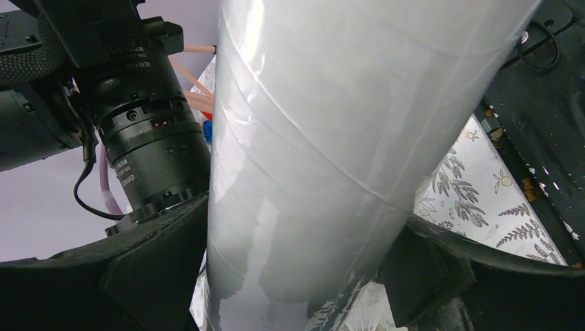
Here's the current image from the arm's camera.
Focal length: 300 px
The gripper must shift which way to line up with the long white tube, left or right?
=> right
